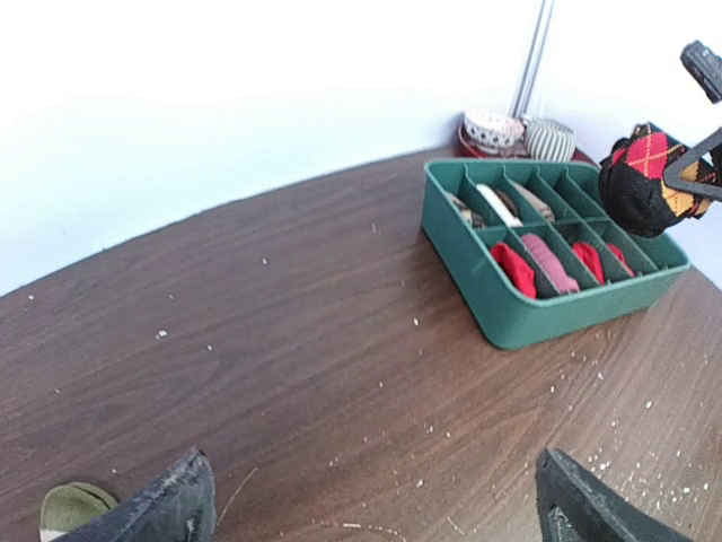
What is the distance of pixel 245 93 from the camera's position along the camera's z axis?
16.52 inches

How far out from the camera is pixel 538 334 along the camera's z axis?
1.107 feet

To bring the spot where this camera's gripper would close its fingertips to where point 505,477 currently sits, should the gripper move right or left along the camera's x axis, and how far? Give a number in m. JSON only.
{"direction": "right", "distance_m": 0.108}

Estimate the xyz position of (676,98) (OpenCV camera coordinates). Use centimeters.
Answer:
(54.1, -32.4, 47.0)

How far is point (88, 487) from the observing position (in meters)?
0.207

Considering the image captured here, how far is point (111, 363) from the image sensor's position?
30.0 centimetres

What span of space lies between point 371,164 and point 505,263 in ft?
1.032

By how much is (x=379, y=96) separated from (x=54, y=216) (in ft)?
1.610

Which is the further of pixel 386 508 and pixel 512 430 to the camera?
pixel 512 430

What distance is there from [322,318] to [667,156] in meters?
0.343

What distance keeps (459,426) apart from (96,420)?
0.318 m

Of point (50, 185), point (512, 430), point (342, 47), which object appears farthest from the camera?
point (342, 47)

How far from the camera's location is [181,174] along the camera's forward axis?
43.5cm

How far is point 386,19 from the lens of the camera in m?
0.455

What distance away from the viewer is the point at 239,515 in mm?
230

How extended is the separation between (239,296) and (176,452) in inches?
6.72

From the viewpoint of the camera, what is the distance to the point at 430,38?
0.517m

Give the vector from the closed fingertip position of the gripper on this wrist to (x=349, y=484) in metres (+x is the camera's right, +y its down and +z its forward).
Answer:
(-0.018, 0.100, 0.163)

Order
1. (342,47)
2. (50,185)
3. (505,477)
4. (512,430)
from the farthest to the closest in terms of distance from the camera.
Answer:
(342,47), (50,185), (512,430), (505,477)

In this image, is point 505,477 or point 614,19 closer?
point 505,477

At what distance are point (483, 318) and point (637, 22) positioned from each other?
0.635 m

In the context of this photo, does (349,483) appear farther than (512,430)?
No

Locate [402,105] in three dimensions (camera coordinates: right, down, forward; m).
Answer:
(0.050, -0.288, 0.579)

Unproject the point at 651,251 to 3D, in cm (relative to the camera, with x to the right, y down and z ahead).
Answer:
(37.6, -4.0, 41.5)

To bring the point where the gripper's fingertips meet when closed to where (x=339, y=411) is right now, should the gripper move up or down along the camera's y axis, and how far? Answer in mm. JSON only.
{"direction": "down", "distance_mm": 54}

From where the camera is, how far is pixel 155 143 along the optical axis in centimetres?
38.7

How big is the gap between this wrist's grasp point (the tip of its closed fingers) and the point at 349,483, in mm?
193
